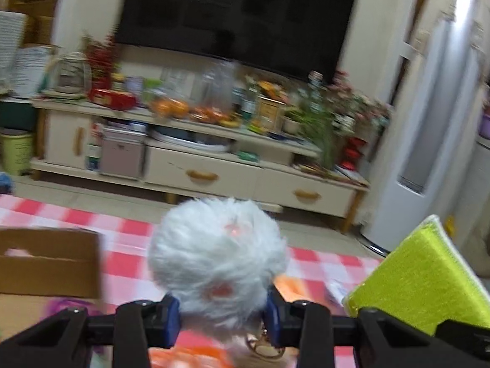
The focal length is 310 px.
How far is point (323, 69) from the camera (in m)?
1.415
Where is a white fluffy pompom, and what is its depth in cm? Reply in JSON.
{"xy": [216, 254], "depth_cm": 12.0}
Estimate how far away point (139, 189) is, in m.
1.509
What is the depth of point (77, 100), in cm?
123.4
